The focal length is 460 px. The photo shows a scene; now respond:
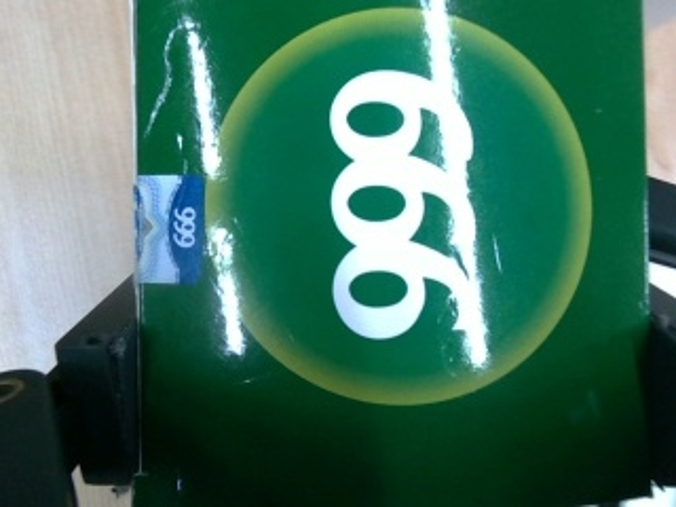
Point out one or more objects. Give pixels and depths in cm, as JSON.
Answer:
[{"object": "green box", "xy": [389, 254], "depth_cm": 5.7}]

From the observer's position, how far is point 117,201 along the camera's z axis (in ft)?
0.686

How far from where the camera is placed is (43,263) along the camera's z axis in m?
0.205

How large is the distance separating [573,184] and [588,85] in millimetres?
13

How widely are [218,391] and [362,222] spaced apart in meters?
0.029

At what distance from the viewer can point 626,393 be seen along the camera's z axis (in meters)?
0.061

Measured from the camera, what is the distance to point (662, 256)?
0.207 metres

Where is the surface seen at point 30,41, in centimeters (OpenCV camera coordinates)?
(-13.8, -9.6, 20.6)

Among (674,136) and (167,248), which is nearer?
(167,248)

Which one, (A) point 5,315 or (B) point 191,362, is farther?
(A) point 5,315

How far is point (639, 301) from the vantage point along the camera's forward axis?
0.196 feet

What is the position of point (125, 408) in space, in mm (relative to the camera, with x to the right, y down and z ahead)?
(-28, 21, 60)

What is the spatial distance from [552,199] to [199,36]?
0.049 metres

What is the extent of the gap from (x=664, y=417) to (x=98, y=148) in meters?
0.224

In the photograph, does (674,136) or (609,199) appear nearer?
(609,199)

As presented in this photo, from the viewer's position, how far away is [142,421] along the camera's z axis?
0.061m

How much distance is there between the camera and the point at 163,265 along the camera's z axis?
58 mm

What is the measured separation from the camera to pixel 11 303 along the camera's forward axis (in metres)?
0.203
